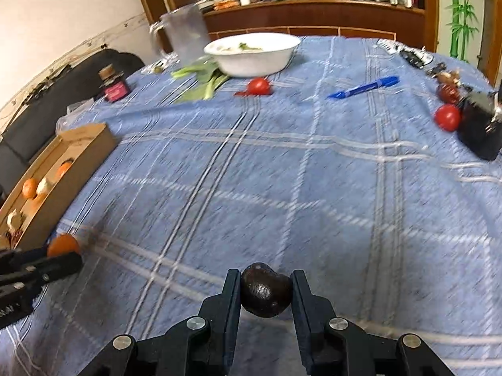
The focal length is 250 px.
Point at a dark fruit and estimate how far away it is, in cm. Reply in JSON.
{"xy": [266, 290], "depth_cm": 10.6}
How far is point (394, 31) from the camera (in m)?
0.56
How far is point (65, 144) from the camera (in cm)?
36.1
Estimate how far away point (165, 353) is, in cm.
5.7
